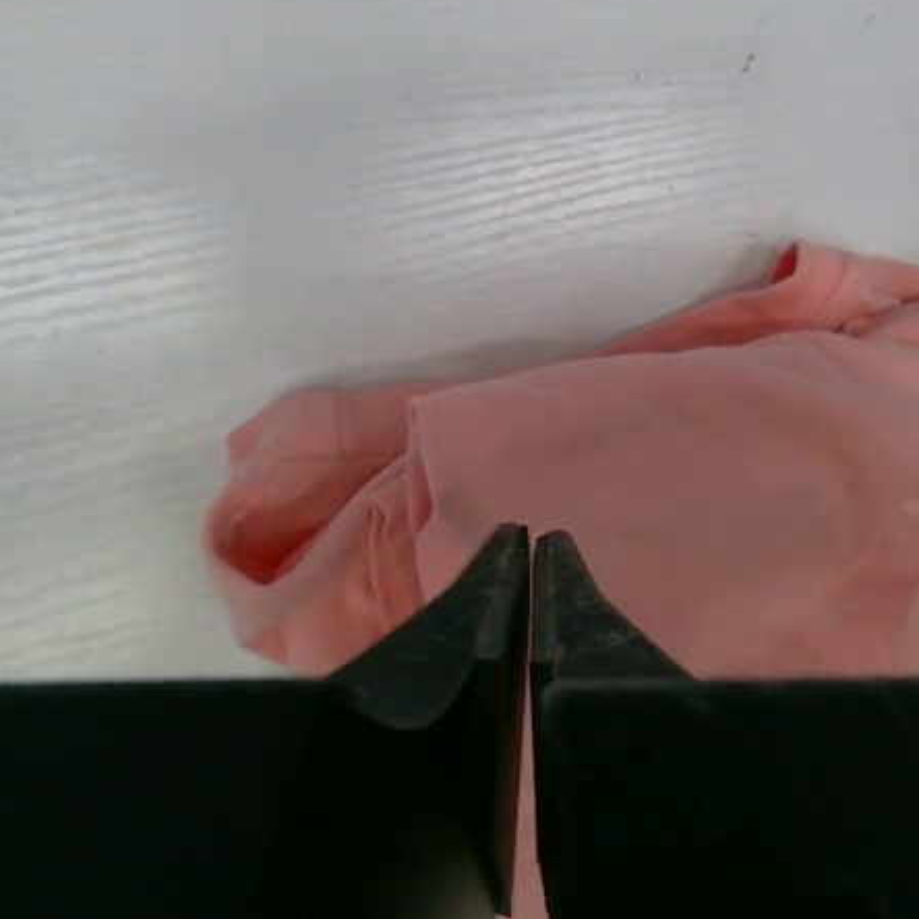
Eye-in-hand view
Operator: Which direction and how far sideways to align the fingertips with the pink cloth at pixel column 760, row 468? Round it. Use a full sentence.
Robot: The lateral offset of the pink cloth at pixel column 760, row 468 from the gripper fingertips is 0.05 meters right.
Operator: Question for the scene: gripper goes 0.02 meters ahead in its facing direction — is the pink cloth at pixel column 760, row 468 still beyond it? Return a boolean.
Robot: true
